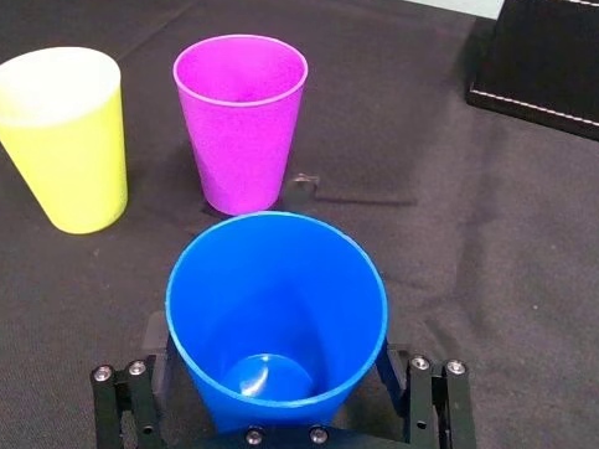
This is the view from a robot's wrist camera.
What's the overall length of the purple cup at <239, 81>? Use cm.
=> approx. 9.2 centimetres
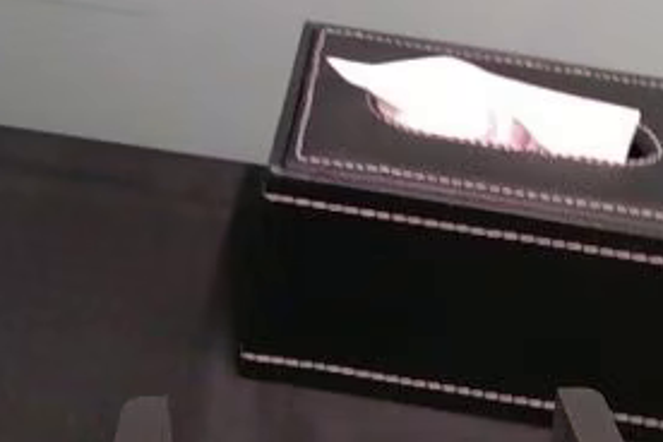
What's the overall length of the white tissue? Use cm.
=> approx. 11.2 centimetres
